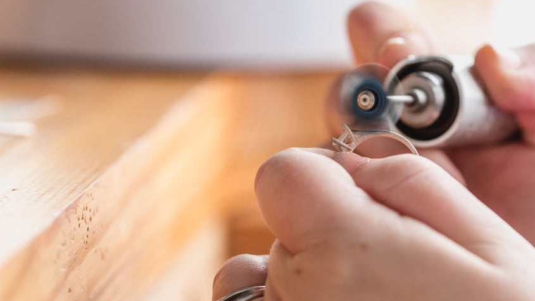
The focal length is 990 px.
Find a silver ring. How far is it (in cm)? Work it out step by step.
Pixel: (365, 135)
Edges: (332, 139), (408, 139)
Size in pixels = 408 - 332 = 76 px
True size ≈ 2.0 cm
Distance from the camera = focal length · true size / size in pixels = 990 · 2.0 / 76 = 26.1 cm
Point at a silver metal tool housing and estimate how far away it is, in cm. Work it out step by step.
Pixel: (447, 104)
Edges: (390, 73), (509, 135)
Size in pixels = √((509 - 390)² + (135 - 73)²) = 134 px
True size ≈ 4.3 cm
Distance from the camera = focal length · true size / size in pixels = 990 · 4.3 / 134 = 31.8 cm
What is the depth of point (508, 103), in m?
0.337
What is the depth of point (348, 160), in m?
0.248
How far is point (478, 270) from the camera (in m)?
0.231
